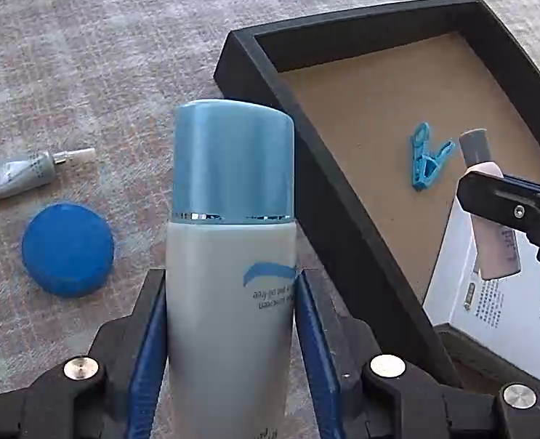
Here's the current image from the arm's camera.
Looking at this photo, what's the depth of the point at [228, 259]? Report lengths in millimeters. ~101 mm.
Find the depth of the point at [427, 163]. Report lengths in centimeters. ~31.7 cm.
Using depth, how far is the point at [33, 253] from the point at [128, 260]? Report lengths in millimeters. ~52 mm.
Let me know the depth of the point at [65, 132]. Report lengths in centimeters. ~24.3 cm.
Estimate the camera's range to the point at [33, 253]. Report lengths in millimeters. ~201 mm.
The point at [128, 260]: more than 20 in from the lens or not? No.
